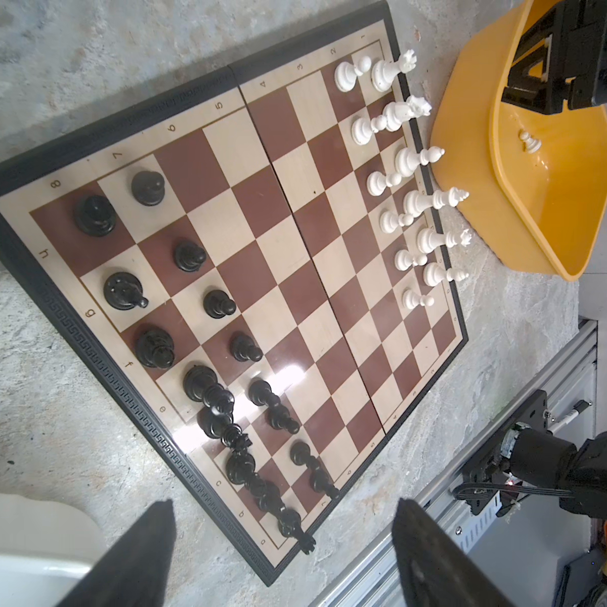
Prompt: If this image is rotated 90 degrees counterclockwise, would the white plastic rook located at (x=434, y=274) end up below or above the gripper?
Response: above

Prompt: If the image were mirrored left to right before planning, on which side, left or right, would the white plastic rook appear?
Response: left

